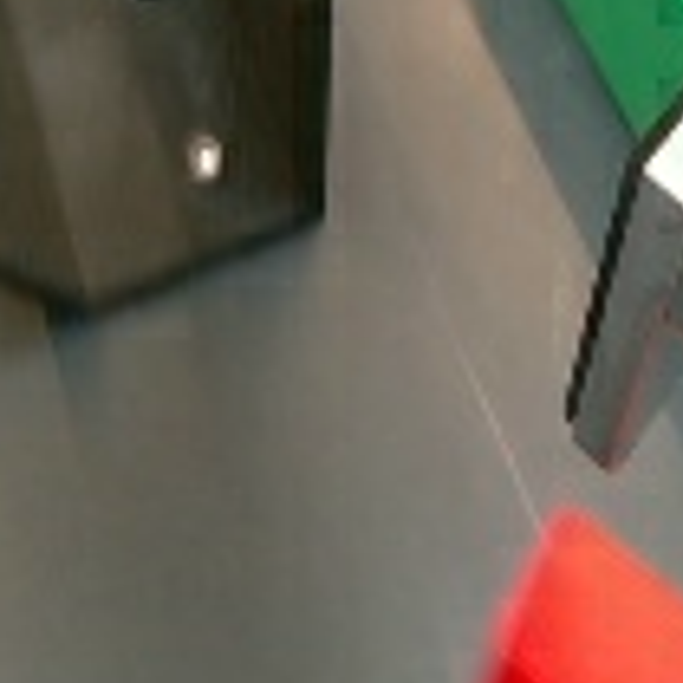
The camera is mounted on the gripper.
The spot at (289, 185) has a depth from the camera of 320 millimeters.
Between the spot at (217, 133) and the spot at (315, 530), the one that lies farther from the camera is the spot at (217, 133).
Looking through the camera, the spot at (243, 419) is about 294 millimeters away.
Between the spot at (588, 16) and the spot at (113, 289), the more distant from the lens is the spot at (588, 16).
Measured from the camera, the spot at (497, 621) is 272 millimeters away.
